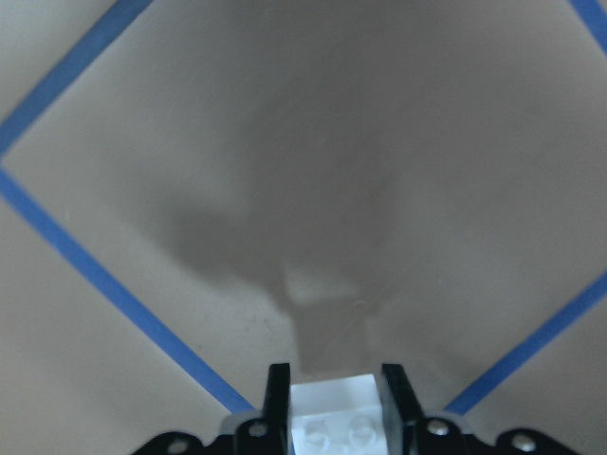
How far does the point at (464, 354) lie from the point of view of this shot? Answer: Its depth is about 0.217 m.
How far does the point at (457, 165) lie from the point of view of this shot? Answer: Its depth is about 0.201 m.
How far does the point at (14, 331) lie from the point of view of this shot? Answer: Its depth is about 0.209 m.
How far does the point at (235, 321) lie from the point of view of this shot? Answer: Its depth is about 0.211 m.
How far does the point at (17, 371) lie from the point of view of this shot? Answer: Its depth is about 0.212 m.
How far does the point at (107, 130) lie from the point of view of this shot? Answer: Its depth is about 0.193 m.
